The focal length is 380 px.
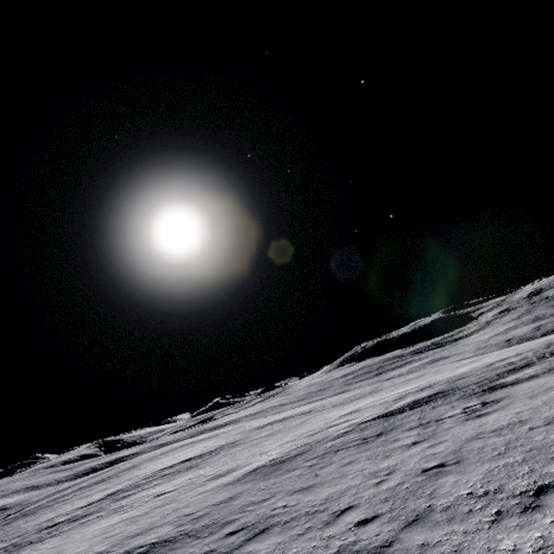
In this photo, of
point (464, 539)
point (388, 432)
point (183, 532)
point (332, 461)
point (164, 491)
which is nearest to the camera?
point (464, 539)

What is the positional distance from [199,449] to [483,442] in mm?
34016

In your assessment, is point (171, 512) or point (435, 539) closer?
point (435, 539)

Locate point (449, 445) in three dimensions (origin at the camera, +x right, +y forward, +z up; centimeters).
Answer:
(474, 1016, -459)

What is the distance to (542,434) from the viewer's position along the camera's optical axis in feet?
27.3

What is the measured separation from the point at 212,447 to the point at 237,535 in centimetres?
2820

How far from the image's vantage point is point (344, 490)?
32.6ft

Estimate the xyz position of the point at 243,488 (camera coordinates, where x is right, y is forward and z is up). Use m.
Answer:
(-1.17, 14.92, -7.98)

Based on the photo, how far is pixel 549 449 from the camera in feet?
24.3

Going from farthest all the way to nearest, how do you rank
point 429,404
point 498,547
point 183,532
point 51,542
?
point 51,542
point 429,404
point 183,532
point 498,547

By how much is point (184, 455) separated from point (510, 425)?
112 ft

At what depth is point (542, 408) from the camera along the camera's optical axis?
1017 cm

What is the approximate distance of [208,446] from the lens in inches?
1513

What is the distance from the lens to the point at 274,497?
38.9 feet

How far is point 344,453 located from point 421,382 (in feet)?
52.9

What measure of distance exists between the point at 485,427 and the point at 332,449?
22.4 feet

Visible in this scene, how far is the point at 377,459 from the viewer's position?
1155 cm

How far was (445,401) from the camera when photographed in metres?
16.7

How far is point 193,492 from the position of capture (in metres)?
18.1

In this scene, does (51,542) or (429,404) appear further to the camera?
(51,542)

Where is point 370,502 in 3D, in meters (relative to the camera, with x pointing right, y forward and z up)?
(2.11, 8.49, -4.99)

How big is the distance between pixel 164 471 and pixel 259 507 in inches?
910

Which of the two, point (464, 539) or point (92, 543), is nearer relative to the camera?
point (464, 539)
